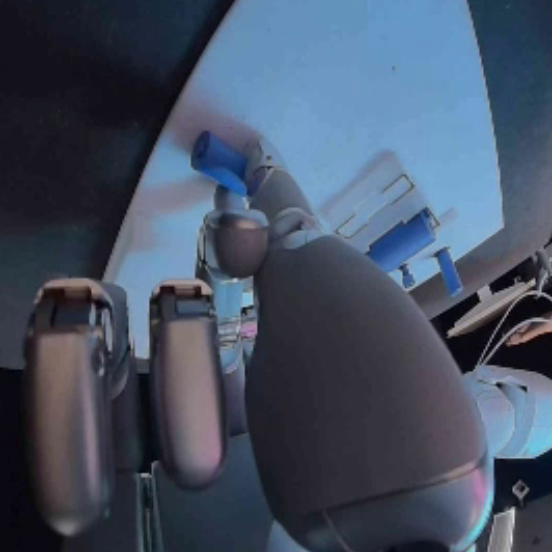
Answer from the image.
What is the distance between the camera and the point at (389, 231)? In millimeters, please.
185 mm
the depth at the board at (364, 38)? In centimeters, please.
9.1 cm
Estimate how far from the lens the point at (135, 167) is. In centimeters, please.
11.9 cm
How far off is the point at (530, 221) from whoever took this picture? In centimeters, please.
32.6 cm
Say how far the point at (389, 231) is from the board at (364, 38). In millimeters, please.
116 mm
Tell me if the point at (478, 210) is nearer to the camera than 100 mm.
Nope
